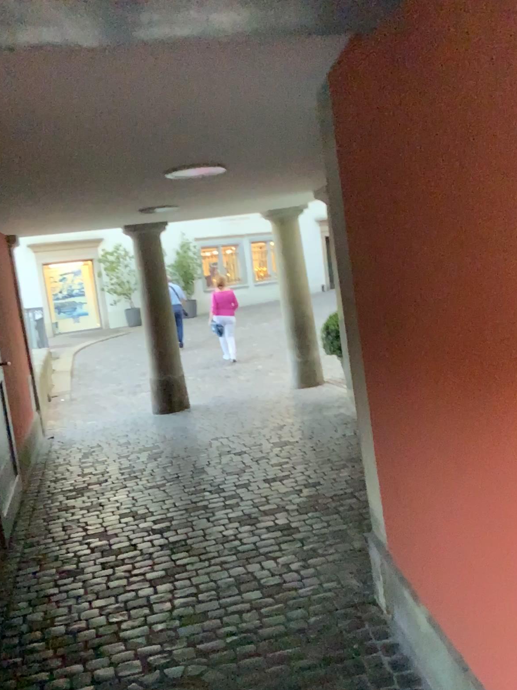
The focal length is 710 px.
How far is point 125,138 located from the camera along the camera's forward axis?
3168 mm

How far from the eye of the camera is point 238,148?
12.4 feet

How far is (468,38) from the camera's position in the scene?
1.34m

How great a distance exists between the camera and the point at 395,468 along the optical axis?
2.36m

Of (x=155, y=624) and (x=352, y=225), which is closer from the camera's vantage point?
(x=352, y=225)

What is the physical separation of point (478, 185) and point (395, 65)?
1.73ft

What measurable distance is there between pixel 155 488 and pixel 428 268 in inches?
142

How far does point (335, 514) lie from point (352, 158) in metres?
2.33

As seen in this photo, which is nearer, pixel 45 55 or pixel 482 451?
pixel 482 451

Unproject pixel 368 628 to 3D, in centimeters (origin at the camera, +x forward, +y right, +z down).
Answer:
(270, 42, 108)

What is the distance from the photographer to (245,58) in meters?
2.16

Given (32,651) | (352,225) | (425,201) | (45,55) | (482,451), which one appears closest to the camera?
(482,451)

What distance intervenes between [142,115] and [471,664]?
7.23 ft

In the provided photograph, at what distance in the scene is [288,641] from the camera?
8.72ft

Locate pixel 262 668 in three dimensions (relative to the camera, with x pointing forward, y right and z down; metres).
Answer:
(2.50, 0.01, 1.15)

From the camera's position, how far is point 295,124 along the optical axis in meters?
3.23

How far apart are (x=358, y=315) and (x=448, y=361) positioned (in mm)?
849

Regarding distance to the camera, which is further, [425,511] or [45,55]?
[425,511]

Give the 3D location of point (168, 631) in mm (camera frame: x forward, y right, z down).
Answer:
(2857, -362, 1159)

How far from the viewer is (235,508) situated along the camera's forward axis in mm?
4320

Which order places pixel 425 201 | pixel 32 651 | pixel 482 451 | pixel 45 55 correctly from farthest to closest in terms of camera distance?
pixel 32 651, pixel 45 55, pixel 425 201, pixel 482 451

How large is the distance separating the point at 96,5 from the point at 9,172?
2.40 metres

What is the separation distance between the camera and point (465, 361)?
1.60m
